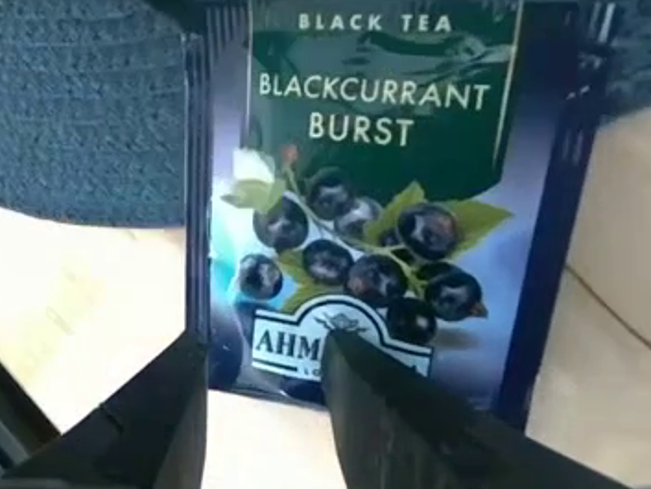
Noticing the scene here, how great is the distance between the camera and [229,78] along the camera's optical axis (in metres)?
0.10

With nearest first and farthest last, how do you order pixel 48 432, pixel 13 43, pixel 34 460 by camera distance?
1. pixel 34 460
2. pixel 13 43
3. pixel 48 432

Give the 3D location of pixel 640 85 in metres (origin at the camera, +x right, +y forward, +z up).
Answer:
(0.046, 0.098, 0.023)

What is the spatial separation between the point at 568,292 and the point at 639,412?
2.4 centimetres

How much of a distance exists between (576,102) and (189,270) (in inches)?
2.77

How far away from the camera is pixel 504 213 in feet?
0.32

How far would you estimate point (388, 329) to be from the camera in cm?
10.7

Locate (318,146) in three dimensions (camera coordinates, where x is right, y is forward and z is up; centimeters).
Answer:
(-0.2, 10.4, 1.7)

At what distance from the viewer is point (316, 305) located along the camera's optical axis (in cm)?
10.9

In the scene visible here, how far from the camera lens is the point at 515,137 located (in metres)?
0.10

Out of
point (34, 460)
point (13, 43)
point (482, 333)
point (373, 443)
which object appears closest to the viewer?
point (34, 460)

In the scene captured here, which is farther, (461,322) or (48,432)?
(48,432)

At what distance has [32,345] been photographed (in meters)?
0.15

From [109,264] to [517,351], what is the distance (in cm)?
8.8

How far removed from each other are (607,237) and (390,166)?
0.04 metres

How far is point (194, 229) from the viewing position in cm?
11.3

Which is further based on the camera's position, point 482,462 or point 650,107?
point 650,107

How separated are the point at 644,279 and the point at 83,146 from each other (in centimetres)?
10.9

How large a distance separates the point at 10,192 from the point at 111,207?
0.03 m

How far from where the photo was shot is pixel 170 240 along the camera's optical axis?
128 millimetres

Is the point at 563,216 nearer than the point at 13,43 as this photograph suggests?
Yes

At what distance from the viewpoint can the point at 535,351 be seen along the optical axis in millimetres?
103

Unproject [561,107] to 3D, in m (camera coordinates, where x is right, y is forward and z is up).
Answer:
(0.033, 0.094, 0.020)
